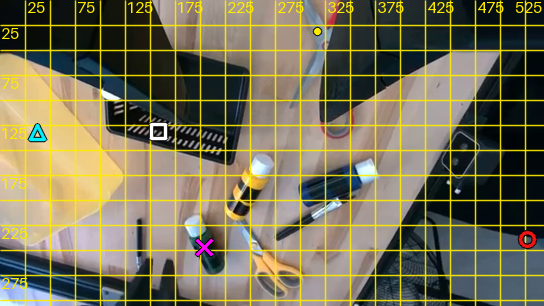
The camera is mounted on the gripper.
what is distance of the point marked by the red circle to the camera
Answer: Roughly 133.9 centimeters.
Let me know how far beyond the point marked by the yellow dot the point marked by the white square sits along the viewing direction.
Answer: 4.6 centimeters more distance.
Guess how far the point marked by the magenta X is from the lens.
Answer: I'd say 41.8 centimeters.
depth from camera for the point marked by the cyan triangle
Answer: 32.1 centimeters.
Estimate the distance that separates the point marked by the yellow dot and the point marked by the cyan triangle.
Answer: Looks like 34.0 centimeters.
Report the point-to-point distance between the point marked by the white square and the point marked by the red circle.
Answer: It's about 176.0 centimeters.
